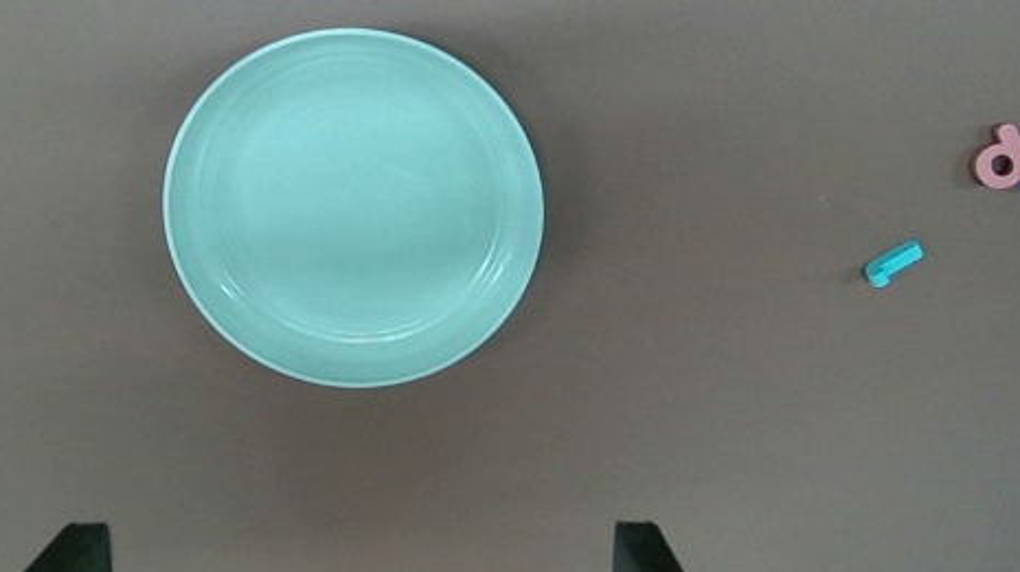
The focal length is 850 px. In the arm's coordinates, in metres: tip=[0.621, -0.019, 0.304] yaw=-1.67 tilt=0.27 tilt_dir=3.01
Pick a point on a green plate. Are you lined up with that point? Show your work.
Green plate: at (356, 193)
Where the gripper would land: (403, 137)
Error right in the image ≈ -0.026 m
Error up in the image ≈ -0.031 m
Image right, in the arm's axes = (cos(yaw), sin(yaw)) = (cos(-1.67), sin(-1.67)) = (-0.099, -0.995)
Image up, in the arm's axes = (-sin(yaw), cos(yaw)) = (0.995, -0.099)
Move = error right × image right + error up × image up = -0.026 × (-0.099, -0.995) + (-0.031) × (0.995, -0.099) = (-0.028, 0.029) m
Goal = tip + move = (0.621, -0.019) + (-0.028, 0.029) = (0.593, 0.010) m
Distance to move = √((-0.028)² + 0.029²) = 0.040 m
Lined up (within 0.02 m)? 0.040 ≥ 0.02, so no
